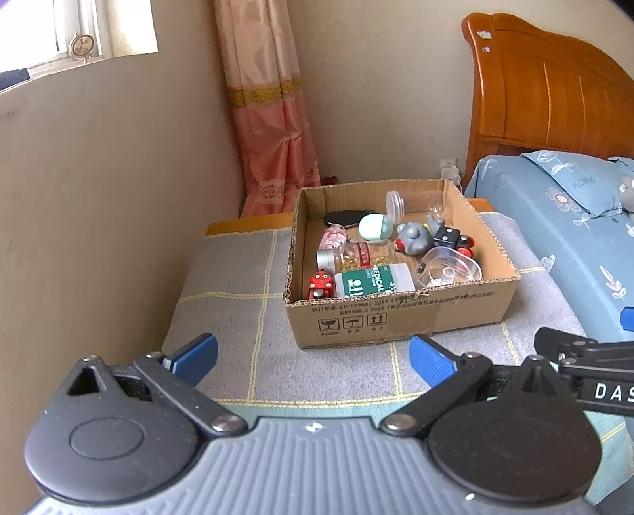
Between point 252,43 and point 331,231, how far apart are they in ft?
2.06

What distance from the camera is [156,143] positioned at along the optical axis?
1.429 ft

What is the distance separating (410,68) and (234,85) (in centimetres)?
70.9

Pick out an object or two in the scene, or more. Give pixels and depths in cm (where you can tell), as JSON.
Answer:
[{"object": "grey toy", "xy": [413, 235], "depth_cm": 36.5}, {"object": "blue floral cover", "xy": [570, 222]}, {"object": "low table", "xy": [237, 285], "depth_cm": 40.5}, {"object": "open cardboard box", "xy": [400, 316], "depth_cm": 28.6}, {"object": "pink curtain", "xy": [274, 119], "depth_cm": 79.7}, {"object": "mint case", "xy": [374, 226], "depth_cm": 42.4}]

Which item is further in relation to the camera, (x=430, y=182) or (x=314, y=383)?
(x=430, y=182)

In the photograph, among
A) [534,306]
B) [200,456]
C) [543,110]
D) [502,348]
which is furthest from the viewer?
[543,110]

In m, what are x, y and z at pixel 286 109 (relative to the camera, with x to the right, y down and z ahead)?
(-0.084, -0.467, 0.793)

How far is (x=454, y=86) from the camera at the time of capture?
0.97 m

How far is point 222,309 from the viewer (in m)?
0.37

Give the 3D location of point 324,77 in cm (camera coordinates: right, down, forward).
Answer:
(3.9, -73.7, 98.4)

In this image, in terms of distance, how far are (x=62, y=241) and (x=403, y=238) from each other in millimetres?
420

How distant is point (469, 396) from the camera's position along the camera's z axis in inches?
2.81

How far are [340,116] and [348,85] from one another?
0.456 feet

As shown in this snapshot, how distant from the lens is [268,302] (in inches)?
14.90

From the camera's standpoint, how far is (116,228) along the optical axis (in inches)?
13.38

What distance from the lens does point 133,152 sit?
1.217 feet

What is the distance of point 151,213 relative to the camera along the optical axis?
0.43 meters

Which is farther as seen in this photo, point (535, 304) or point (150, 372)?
point (535, 304)
